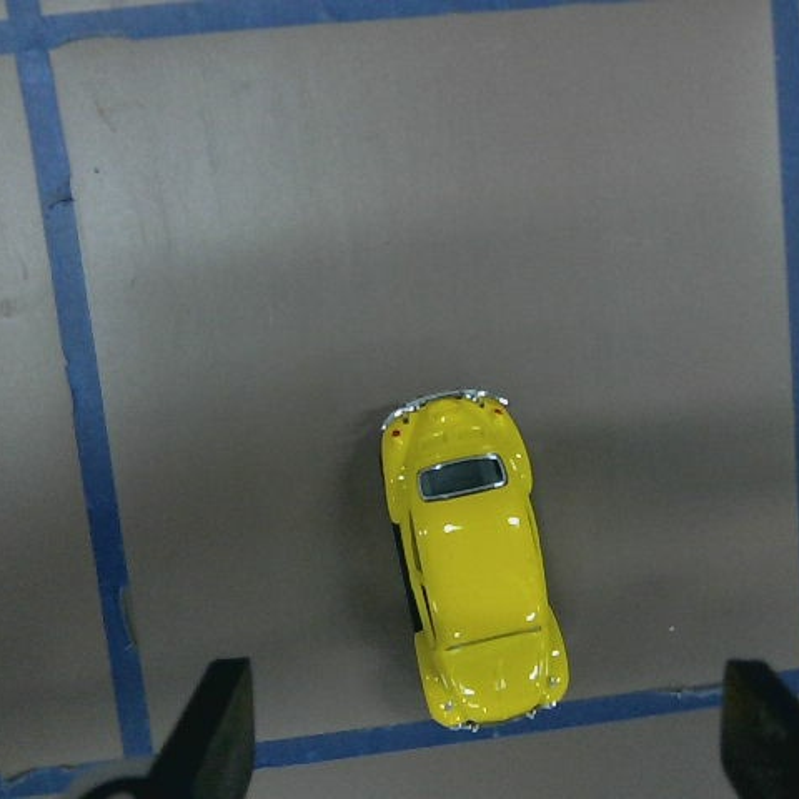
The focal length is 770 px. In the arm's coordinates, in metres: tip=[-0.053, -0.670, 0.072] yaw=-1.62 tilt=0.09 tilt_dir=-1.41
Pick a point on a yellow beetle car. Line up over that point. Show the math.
Yellow beetle car: pixel (471, 565)
Going straight down, the gripper lands at: (445, 575)
Offset right in the picture ≈ 0.008 m
Offset up in the picture ≈ 0.002 m
Picture right, in the arm's axes = (cos(yaw), sin(yaw)) = (cos(-1.62), sin(-1.62)) = (-0.049, -0.999)
Picture up, in the arm's axes = (-sin(yaw), cos(yaw)) = (0.999, -0.049)
Move = offset right * picture right + offset up * picture up = 0.008 * (-0.049, -0.999) + 0.002 * (0.999, -0.049) = (0.002, -0.008) m
Target = tip + move = (-0.053, -0.670) + (0.002, -0.008) = (-0.051, -0.678) m
Length of the move = sqrt(0.002^2 + (-0.008)^2) = 0.008 m
Lined up before moving (within 0.02 m)? 0.008 < 0.02, so yes
